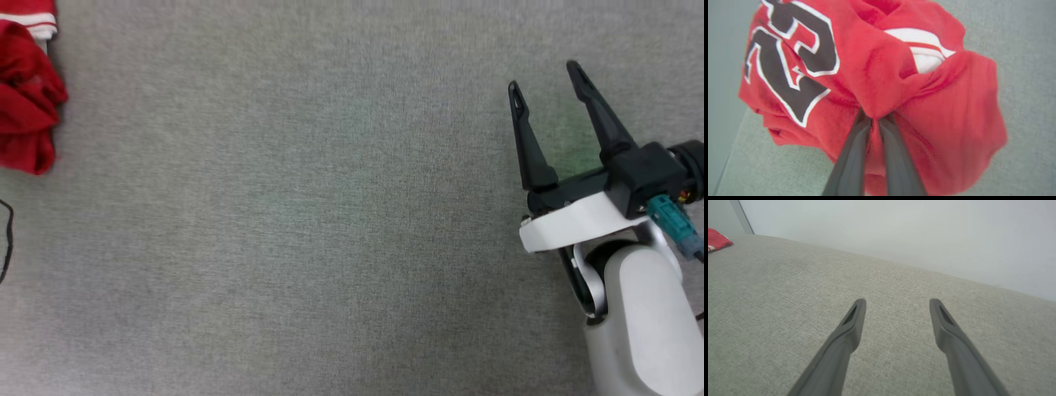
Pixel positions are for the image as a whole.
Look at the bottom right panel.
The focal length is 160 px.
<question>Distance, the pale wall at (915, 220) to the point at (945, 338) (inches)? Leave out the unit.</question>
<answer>15.8</answer>
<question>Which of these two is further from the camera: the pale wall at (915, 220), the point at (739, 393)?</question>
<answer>pale wall at (915, 220)</answer>
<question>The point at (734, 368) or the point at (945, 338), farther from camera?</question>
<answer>point at (734, 368)</answer>
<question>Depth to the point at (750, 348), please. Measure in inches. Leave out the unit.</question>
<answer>6.1</answer>
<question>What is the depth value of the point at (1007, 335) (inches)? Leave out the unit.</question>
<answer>6.2</answer>
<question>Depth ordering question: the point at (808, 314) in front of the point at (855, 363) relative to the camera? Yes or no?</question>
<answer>No</answer>
